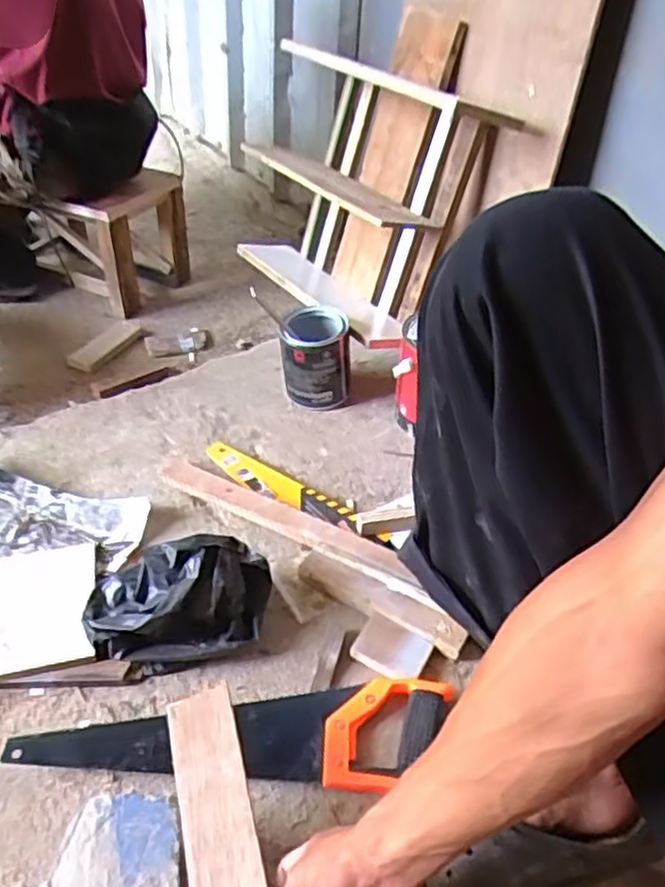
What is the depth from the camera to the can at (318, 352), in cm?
115.6
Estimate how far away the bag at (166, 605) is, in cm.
79.9
